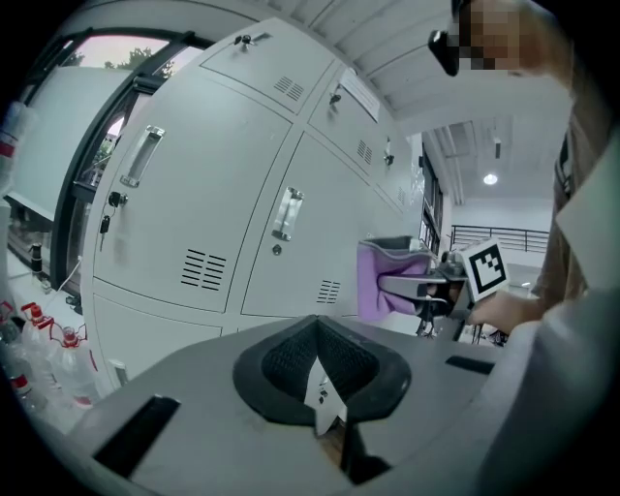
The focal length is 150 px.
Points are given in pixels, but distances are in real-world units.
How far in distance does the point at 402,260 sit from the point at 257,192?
0.883 ft

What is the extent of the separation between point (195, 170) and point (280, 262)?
0.23 meters

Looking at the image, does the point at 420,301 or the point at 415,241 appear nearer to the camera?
the point at 420,301

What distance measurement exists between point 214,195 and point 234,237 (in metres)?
0.08

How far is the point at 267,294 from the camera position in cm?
28.3

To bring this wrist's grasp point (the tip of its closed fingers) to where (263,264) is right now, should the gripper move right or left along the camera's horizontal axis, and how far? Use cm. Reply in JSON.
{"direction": "left", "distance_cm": 10.1}

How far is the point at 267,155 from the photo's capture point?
253 mm

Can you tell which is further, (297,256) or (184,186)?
(297,256)

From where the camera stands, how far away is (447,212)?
14.795 ft

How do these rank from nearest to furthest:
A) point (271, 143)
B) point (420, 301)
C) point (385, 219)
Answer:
point (420, 301) → point (271, 143) → point (385, 219)

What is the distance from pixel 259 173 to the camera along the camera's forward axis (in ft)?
0.82

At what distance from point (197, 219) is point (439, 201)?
671.6 centimetres

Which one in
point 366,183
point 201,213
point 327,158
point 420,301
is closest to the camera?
point 420,301

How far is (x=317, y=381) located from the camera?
396 mm

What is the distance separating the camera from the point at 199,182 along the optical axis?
7.65 inches

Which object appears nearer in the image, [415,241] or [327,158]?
[415,241]

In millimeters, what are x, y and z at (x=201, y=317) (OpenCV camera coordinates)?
(-200, 127, 213)

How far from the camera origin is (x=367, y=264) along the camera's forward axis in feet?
0.70

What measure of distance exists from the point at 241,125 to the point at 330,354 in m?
0.36

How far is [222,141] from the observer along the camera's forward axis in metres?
0.20

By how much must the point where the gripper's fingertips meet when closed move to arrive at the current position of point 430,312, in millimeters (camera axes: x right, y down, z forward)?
(175, 48, 69)

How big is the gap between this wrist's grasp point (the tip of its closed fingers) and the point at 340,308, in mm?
332

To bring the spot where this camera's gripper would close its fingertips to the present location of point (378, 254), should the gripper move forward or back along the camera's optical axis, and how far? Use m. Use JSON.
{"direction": "forward", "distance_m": 0.099}

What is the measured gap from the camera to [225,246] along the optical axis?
0.757 feet

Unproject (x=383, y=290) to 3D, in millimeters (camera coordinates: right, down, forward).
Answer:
(109, 66, 207)

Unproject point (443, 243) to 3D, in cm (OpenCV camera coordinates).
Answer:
(482.8, -13.0, 433.3)

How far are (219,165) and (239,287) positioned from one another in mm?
222
